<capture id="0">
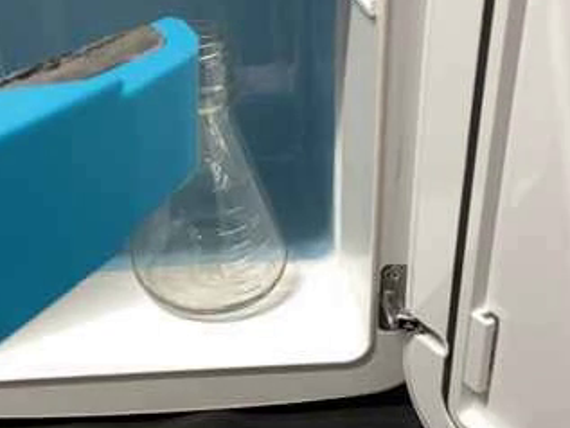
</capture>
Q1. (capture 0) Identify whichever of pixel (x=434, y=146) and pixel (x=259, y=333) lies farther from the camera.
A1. pixel (x=259, y=333)

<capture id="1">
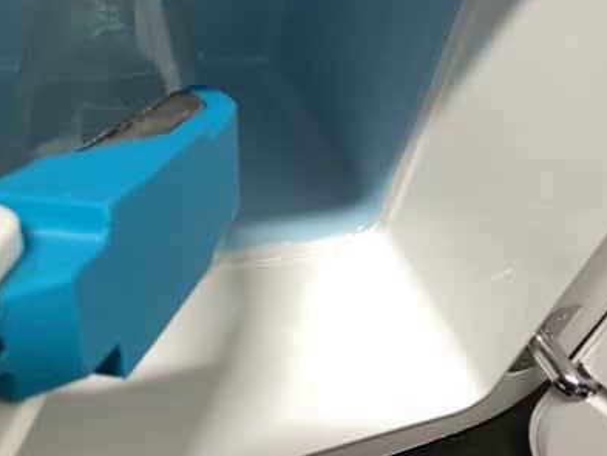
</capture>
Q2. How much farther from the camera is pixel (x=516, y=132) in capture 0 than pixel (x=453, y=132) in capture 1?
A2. 4.8 centimetres

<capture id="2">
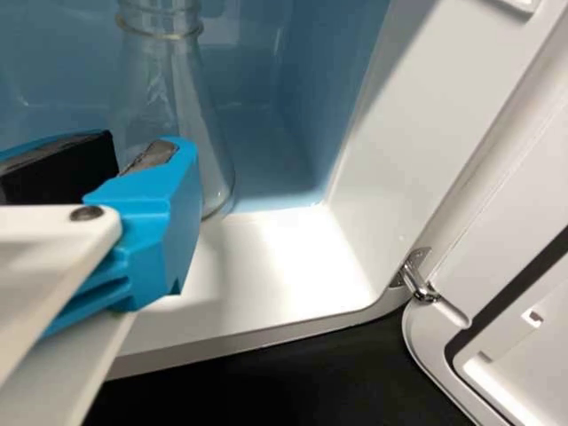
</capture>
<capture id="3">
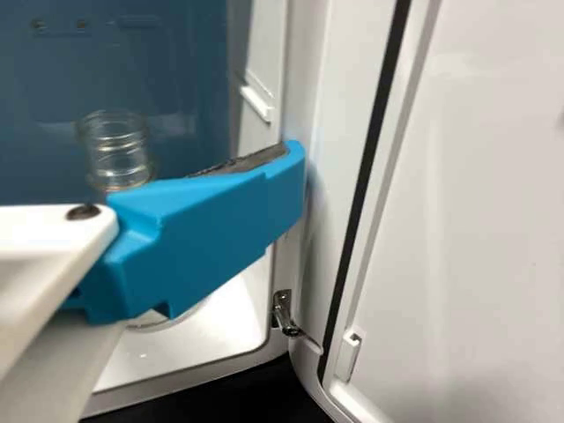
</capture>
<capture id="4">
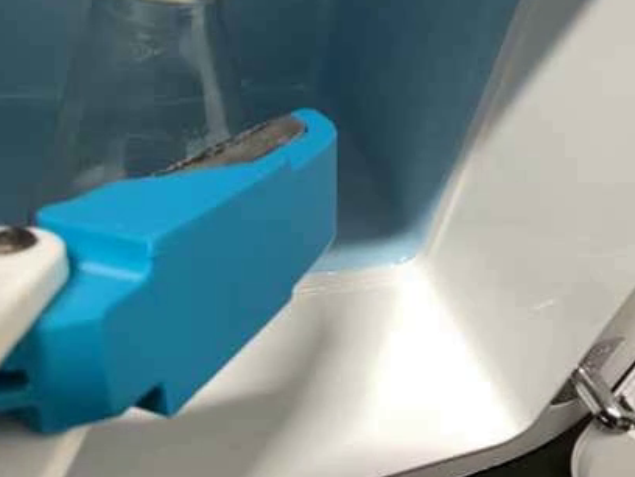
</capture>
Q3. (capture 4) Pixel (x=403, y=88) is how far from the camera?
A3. approximately 26.4 centimetres

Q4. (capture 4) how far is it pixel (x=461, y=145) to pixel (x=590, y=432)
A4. approximately 10.2 centimetres

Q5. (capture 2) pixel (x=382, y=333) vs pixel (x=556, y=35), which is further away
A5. pixel (x=382, y=333)

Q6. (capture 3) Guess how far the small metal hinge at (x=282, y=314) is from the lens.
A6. approximately 23.8 centimetres

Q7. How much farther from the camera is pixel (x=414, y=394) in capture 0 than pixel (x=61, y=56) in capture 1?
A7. 17.1 centimetres

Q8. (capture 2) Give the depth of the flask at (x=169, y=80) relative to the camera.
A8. approximately 18.2 centimetres

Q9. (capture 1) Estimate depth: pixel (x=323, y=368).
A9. approximately 22.3 centimetres

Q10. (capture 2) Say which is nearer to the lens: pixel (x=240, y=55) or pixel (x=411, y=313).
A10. pixel (x=411, y=313)

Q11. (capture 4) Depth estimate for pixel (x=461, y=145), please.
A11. approximately 23.4 centimetres

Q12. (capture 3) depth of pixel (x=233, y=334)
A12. approximately 26.2 centimetres

